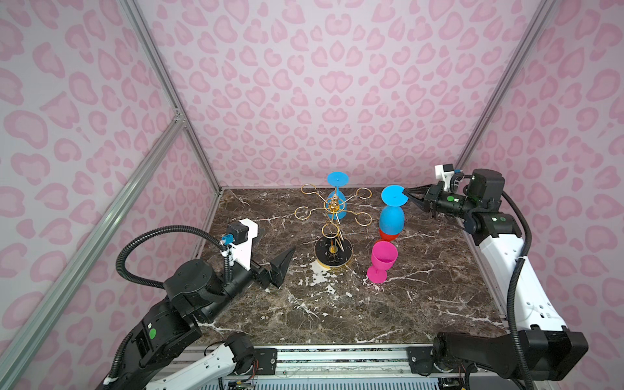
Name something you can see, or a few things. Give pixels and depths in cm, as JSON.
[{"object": "aluminium frame strut diagonal", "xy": [78, 266], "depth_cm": 53.2}]
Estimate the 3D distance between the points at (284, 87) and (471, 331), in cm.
106.5
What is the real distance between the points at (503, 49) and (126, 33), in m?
1.170
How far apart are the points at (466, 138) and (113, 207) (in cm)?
129.0
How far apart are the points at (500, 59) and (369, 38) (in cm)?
45.7
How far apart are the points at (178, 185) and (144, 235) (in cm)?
71.9
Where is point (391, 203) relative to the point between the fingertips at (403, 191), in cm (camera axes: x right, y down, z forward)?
-3.9, 3.5, -0.9
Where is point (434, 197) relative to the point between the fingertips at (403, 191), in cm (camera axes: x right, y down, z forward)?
4.2, 2.3, -9.7
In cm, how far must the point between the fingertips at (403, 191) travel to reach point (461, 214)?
16.0
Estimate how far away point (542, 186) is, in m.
0.759
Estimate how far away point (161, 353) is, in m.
0.378
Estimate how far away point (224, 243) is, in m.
0.408
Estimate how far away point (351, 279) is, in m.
0.920
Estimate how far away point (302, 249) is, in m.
1.008
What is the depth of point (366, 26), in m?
0.768
